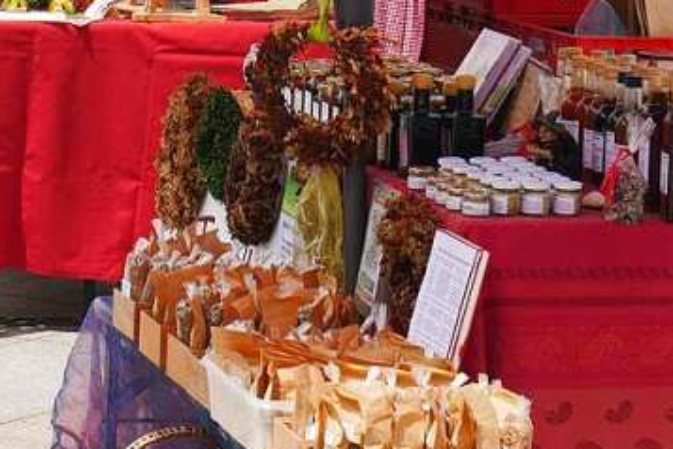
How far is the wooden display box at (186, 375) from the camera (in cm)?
446.5
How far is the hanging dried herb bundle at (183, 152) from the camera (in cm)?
523.8
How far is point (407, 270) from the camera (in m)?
4.47
